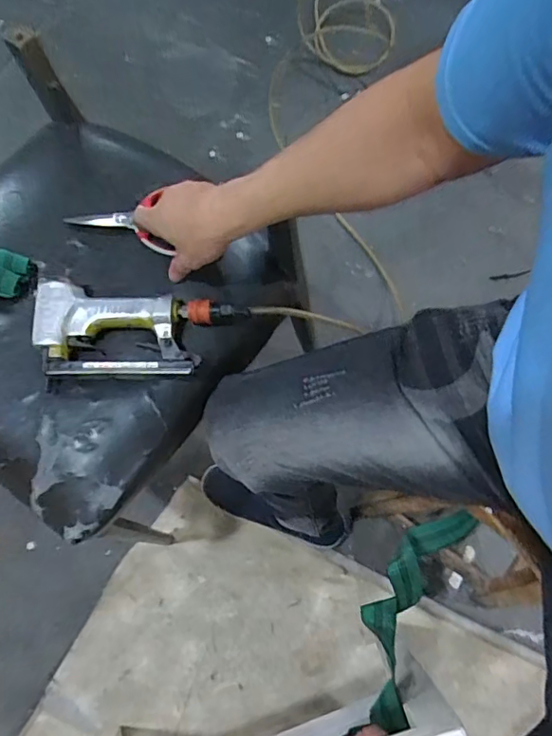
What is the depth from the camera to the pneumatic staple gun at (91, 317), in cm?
63.7
